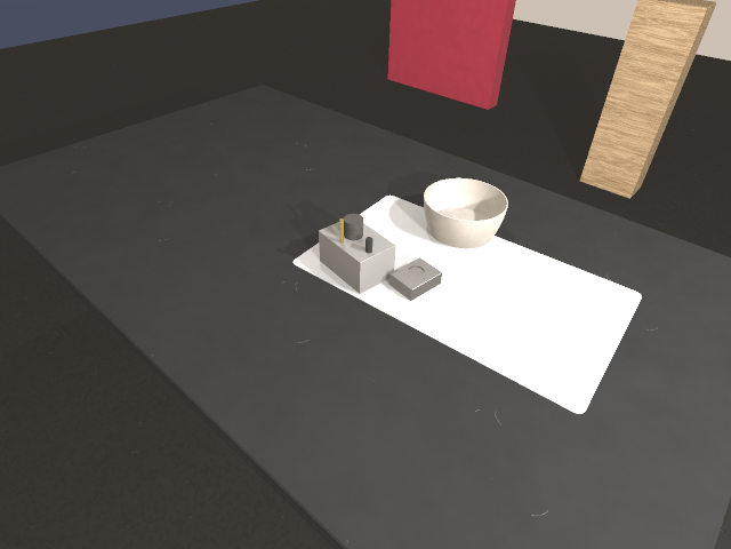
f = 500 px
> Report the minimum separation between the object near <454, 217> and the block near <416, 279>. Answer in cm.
7.5 centimeters
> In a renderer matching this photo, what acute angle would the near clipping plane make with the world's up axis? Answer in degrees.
39 deg
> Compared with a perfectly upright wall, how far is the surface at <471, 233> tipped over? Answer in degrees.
11 deg
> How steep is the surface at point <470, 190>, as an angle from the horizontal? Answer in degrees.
81 deg
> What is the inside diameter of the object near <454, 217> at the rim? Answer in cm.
14.0 centimeters
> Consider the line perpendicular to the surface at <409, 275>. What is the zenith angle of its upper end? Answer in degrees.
7 deg
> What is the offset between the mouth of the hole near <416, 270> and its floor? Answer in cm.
0.3 centimeters
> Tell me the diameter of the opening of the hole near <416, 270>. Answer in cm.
2.5 centimeters
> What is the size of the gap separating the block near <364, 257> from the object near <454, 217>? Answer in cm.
11.2 centimeters
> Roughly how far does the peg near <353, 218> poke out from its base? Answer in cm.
3.0 centimeters
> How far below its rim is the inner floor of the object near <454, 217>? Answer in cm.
5.6 centimeters
